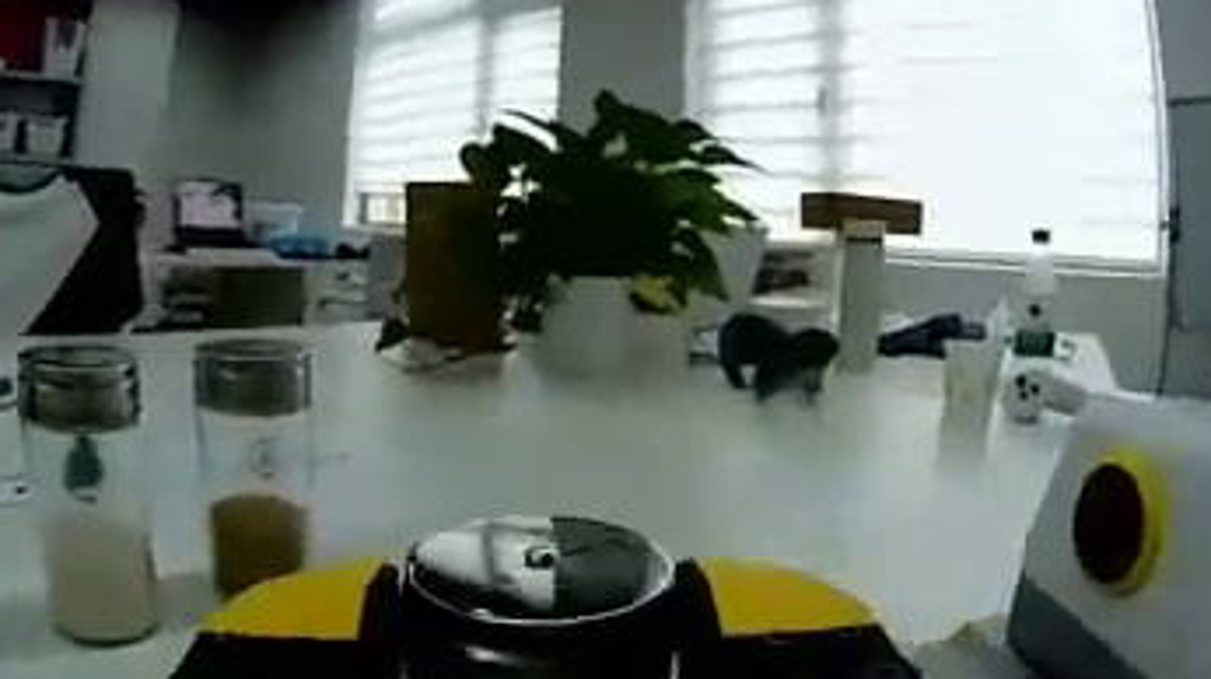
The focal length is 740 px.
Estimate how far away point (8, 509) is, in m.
0.334
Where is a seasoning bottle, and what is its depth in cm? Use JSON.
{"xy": [75, 386], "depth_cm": 23.4}
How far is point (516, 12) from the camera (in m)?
3.439
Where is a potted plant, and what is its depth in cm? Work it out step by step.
Location: (610, 211)
Edges: (500, 264), (725, 195)
Apparent size = √((725 - 500)² + (264 - 195)²) = 235 px
True size ≈ 29.7 cm
Depth = focal length × true size / apparent size = 740 × 29.7 / 235 = 93.5 cm
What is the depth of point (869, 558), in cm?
37.5
